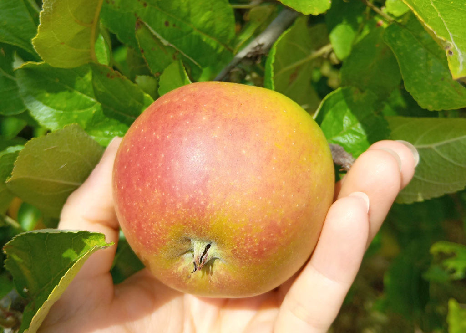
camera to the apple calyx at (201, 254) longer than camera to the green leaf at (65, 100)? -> no
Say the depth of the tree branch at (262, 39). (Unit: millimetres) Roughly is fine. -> 265
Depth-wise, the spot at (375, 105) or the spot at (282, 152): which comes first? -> spot at (282, 152)
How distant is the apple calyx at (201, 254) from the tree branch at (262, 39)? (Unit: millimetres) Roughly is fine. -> 97
